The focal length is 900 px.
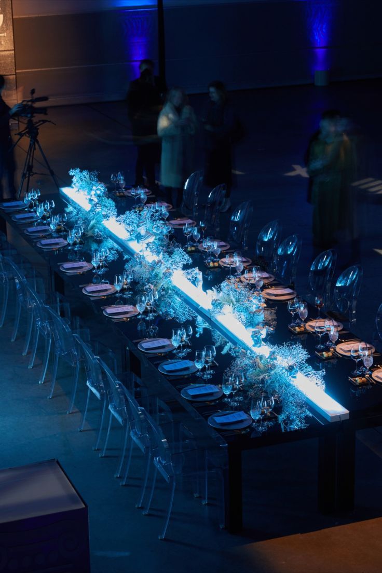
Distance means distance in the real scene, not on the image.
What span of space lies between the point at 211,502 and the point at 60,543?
162cm

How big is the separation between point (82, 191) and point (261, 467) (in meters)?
4.29

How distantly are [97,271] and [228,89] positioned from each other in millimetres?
13958

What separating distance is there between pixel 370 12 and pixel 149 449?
17928 millimetres

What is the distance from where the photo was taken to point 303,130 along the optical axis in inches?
629

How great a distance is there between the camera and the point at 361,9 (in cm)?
2106

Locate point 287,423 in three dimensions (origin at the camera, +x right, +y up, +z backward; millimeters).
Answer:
(536, -761, -5035)

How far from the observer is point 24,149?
1477 centimetres

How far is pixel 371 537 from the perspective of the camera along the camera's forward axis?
16.8ft

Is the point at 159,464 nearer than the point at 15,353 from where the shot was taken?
Yes

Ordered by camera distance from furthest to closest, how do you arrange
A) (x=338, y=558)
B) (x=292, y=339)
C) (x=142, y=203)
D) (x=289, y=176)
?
(x=289, y=176) > (x=142, y=203) > (x=292, y=339) > (x=338, y=558)

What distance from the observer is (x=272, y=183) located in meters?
12.6

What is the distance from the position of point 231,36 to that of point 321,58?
2.29 m

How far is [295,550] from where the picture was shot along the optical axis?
16.5ft

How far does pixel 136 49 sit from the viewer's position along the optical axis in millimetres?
19531

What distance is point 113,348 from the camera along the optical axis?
7.71 metres

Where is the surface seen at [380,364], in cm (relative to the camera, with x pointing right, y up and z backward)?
(117, -48, -561)

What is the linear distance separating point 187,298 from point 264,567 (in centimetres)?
237

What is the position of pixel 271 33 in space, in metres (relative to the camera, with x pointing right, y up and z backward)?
(1.83, 5.73, -20.48)

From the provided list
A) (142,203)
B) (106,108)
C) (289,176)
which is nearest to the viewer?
(142,203)

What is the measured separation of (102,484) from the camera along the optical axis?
18.9 feet

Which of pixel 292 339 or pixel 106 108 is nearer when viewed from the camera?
pixel 292 339

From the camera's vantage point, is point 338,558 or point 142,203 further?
point 142,203
